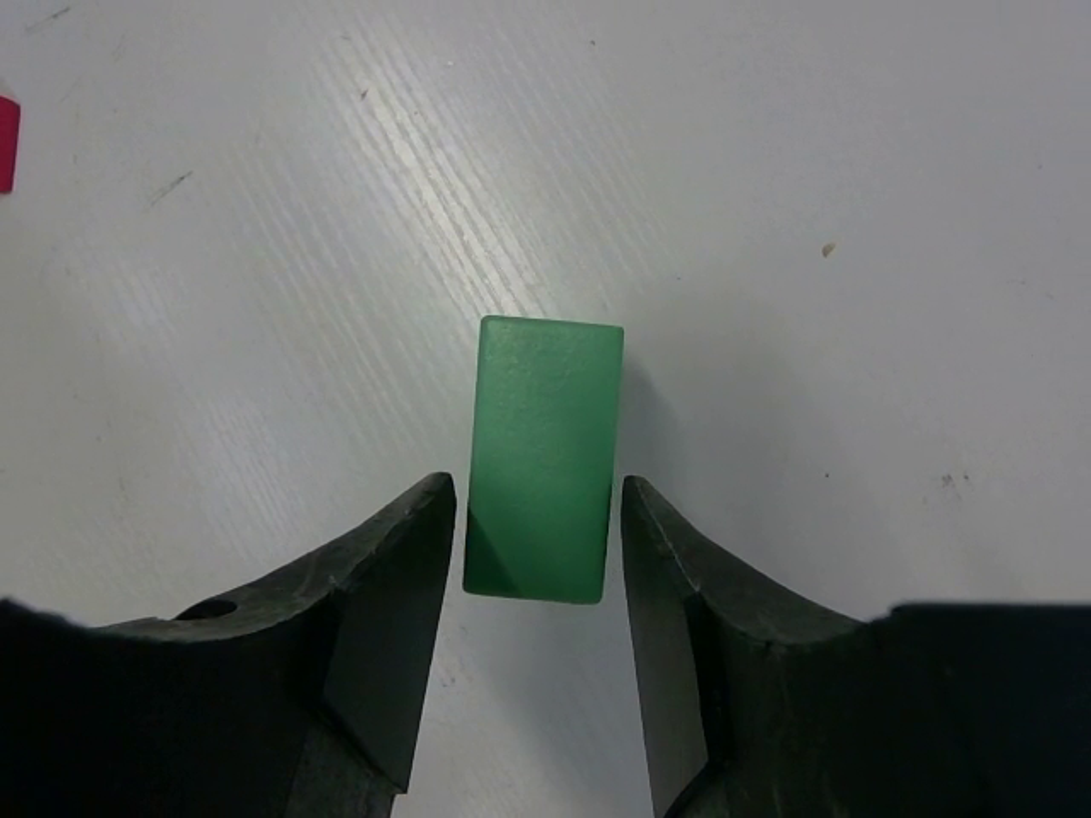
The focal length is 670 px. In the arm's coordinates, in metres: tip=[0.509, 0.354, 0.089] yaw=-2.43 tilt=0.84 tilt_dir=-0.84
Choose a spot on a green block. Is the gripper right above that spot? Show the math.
Green block: pixel (548, 374)
Where the gripper would land: (534, 489)
Error right in the picture ≈ 0.003 m
Error up in the picture ≈ 0.025 m
Picture right, in the arm's axes = (cos(yaw), sin(yaw)) = (cos(-2.43), sin(-2.43)) = (-0.757, -0.653)
Picture up, in the arm's axes = (-sin(yaw), cos(yaw)) = (0.653, -0.757)
Move = error right * picture right + error up * picture up = 0.003 * (-0.757, -0.653) + 0.025 * (0.653, -0.757) = (0.014, -0.021) m
New position = tip + move = (0.509, 0.354) + (0.014, -0.021) = (0.523, 0.333) m
Length of the move = sqrt(0.014^2 + (-0.021)^2) = 0.025 m
Lined up (within 0.02 m)? 0.025 >= 0.02, so no
